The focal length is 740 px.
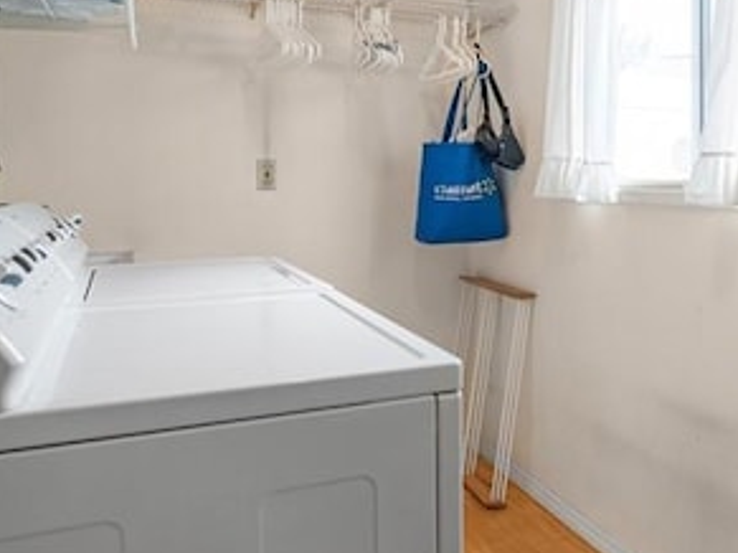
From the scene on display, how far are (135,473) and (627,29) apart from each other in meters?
2.00

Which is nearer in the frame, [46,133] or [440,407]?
[440,407]

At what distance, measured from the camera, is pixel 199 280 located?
1775mm

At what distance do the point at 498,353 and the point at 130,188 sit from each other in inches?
61.2

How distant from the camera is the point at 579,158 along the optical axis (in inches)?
90.6

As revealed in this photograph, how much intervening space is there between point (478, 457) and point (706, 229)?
68.5 inches

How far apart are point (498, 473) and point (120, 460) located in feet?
7.55

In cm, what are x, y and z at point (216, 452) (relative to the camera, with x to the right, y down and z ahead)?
(-16, 19, 91)

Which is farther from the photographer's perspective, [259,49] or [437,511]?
[259,49]

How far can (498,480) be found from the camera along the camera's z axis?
296 centimetres

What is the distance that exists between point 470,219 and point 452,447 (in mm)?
1898

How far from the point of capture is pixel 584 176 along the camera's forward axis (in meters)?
2.27

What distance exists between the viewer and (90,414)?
877 mm

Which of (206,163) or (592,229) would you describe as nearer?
(592,229)

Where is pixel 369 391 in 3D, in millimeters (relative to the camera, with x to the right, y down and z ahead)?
(8, 138, 957)

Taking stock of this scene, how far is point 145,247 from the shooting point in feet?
9.82

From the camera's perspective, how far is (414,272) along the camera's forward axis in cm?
327

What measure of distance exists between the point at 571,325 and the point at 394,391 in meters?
1.75

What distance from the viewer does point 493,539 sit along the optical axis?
267 centimetres

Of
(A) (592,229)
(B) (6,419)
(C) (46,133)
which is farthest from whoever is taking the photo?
(C) (46,133)

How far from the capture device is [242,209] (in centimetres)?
305

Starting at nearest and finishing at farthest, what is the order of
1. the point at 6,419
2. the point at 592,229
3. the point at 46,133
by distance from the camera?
the point at 6,419, the point at 592,229, the point at 46,133

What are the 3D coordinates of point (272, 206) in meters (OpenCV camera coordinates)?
(-0.36, -0.29, 3.08)
